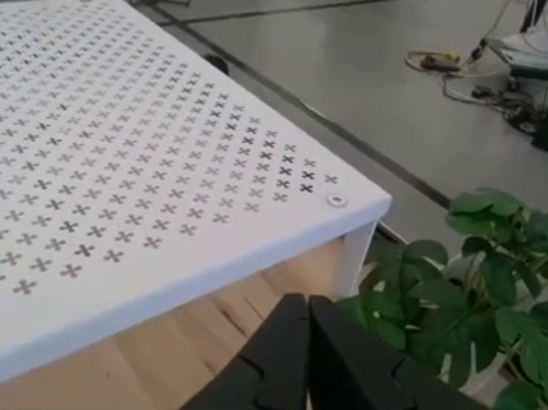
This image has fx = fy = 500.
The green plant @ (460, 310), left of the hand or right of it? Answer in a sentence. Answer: To reach the green plant @ (460, 310), the hand has to go right.
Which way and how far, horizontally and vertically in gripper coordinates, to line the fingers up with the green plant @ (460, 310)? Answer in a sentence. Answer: To center the green plant @ (460, 310) on the tool axis, the gripper moves 9.9cm right and 8.1cm down.
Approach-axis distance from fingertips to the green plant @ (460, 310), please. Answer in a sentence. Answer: Depth-wise, along the approach, the green plant @ (460, 310) lies in front of the fingers by 14.5cm.
